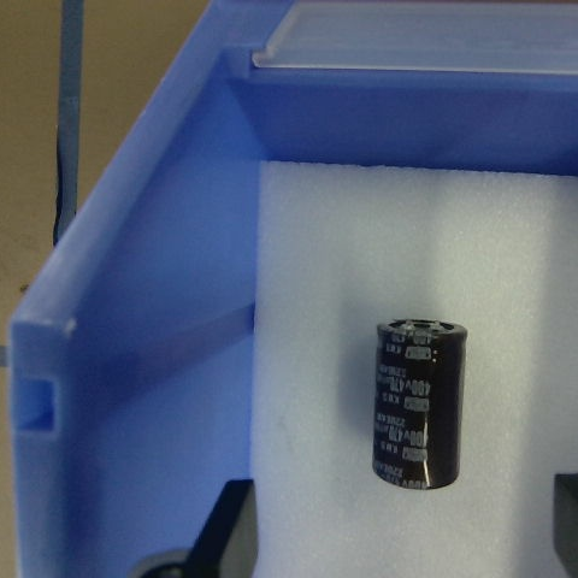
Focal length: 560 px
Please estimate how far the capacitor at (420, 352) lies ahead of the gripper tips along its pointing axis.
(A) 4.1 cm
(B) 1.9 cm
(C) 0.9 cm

B

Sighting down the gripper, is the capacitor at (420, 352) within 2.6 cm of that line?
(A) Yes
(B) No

B

